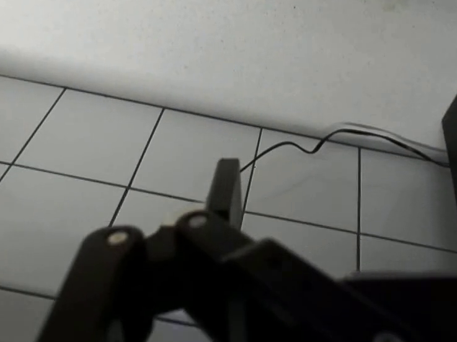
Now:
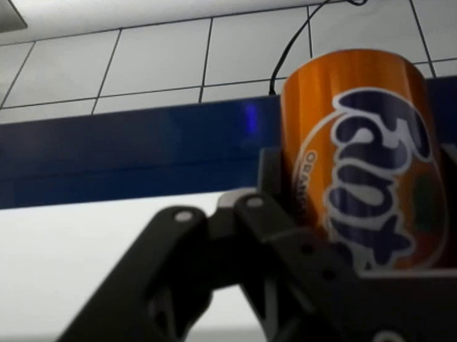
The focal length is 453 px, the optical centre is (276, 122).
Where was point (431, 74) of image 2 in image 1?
[355, 251]
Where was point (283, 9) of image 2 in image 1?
[236, 123]
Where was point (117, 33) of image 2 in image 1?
[60, 92]
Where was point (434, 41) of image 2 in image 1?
[368, 210]
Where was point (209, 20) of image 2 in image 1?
[160, 109]
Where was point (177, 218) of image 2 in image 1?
on the gripper
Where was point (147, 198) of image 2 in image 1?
out of view
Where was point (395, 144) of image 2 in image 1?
out of view
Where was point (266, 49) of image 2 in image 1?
[206, 164]
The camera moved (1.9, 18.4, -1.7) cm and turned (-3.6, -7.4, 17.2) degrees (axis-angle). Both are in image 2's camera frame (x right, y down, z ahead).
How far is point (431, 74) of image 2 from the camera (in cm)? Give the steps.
Same point in image 1: (355, 251)
Lens distortion: small
Corrected for the turn = (355, 251) rotated by (3.6, 7.4, -17.2) degrees = (446, 187)
Shift in y = 187 - 74 = 113 px
Pixels from centre = 187 - 122 = 65 px
Depth = (focal length · move down - pixels from centre · move ahead) / shift = (453 · 18.4 - 65 · (-1.7)) / 113 = (8335.2 - (-110.5)) / 113 = 8445.7 / 113 = 74.7 cm
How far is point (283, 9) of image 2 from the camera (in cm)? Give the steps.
Same point in image 1: (236, 123)
Lens distortion: small
Corrected for the turn = (236, 123) rotated by (3.6, 7.4, -17.2) degrees = (292, 98)
Shift in y = 98 - 9 = 89 px
Pixels from centre = 98 - 122 = -24 px
Depth = (focal length · move down - pixels from centre · move ahead) / shift = (453 · 18.4 - (-24) · (-1.7)) / 89 = (8335.2 - 40.8) / 89 = 8294.4 / 89 = 93.2 cm
